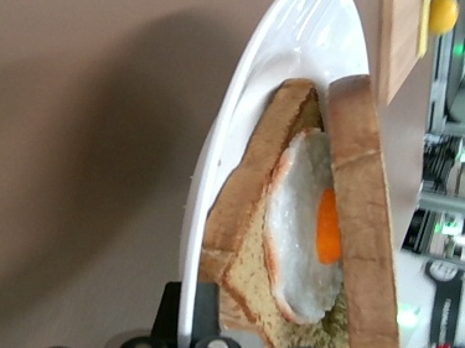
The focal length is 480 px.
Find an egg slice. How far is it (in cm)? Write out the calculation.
Position in the image: (306, 285)
Opposite edges: (292, 140), (308, 322)
Apparent size = √((308 - 292)² + (322 - 140)²) = 183 px
Real size ≈ 8.1 cm
Distance from the camera = focal length × real size / apparent size = 480 × 8.1 / 183 = 21.2 cm
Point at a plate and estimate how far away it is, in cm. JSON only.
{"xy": [309, 34], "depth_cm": 22.4}
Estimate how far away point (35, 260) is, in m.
0.188
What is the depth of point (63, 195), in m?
0.196
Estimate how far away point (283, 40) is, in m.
0.212
